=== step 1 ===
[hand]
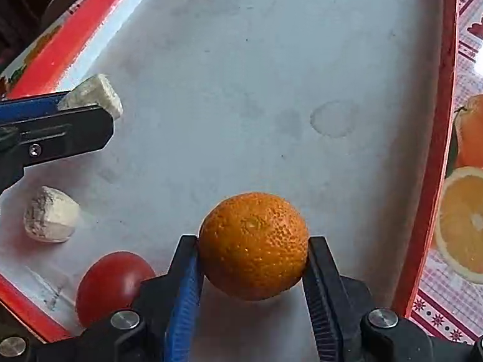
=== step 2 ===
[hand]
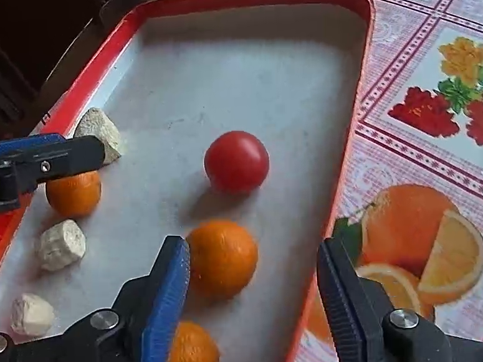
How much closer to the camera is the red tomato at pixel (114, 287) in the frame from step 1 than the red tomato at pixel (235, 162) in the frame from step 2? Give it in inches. 3in
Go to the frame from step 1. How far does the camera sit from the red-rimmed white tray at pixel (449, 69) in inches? 6in
